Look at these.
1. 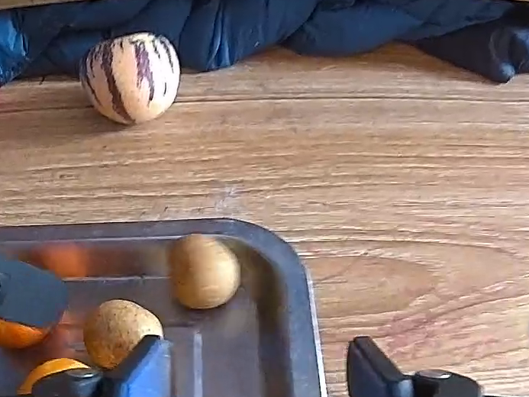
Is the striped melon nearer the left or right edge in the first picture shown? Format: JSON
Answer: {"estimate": "left"}
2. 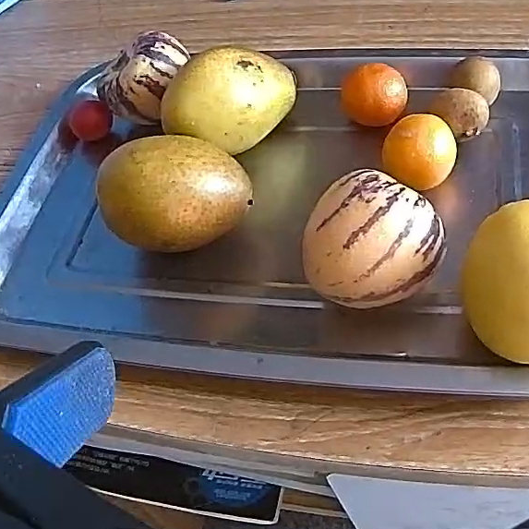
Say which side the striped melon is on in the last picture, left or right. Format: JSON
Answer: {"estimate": "right"}
